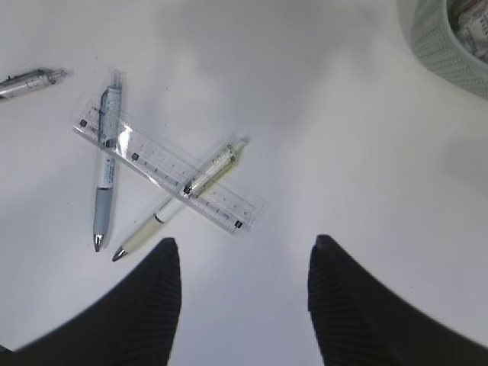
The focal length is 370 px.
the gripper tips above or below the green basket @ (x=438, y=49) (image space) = below
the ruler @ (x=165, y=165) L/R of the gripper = left
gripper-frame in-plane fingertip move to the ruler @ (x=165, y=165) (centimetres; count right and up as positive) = -6.1, -5.4
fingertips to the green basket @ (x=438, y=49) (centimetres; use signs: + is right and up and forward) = 11.9, 4.5, 13.1
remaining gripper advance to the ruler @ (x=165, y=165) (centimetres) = 18.8
